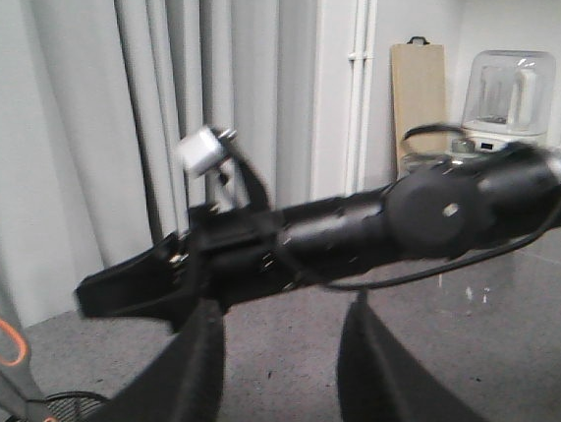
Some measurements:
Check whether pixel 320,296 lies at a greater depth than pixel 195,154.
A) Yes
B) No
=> A
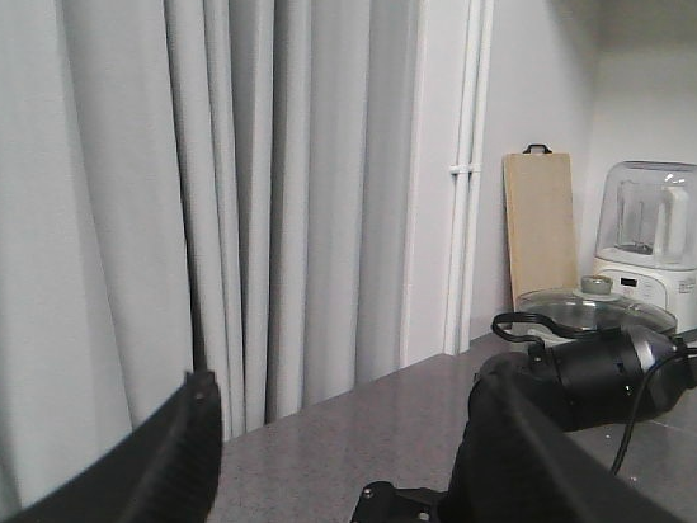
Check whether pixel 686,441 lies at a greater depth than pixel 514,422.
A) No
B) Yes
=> B
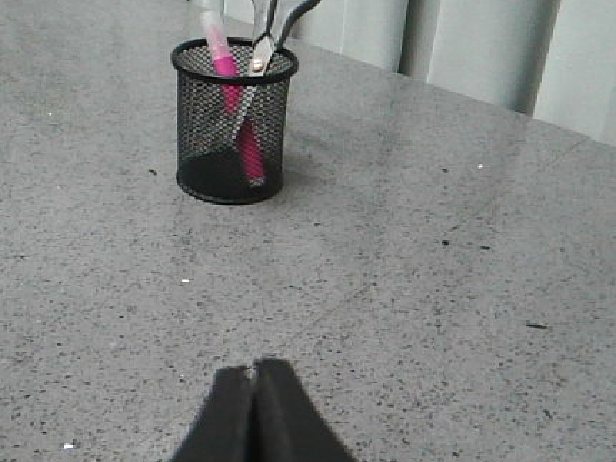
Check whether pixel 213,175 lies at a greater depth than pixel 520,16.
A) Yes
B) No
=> B
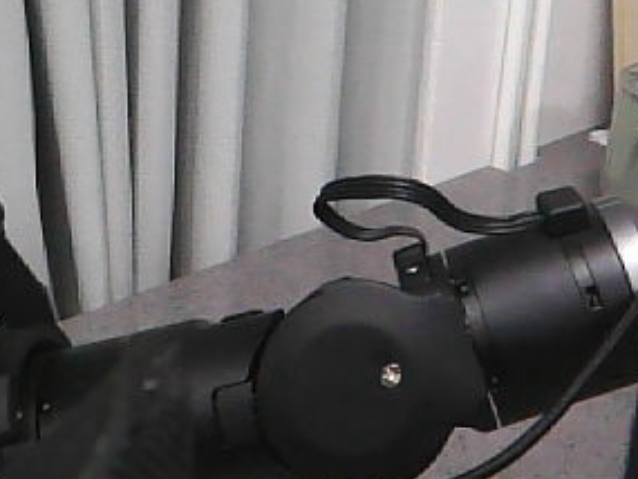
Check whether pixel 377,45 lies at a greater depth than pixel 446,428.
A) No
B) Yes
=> B
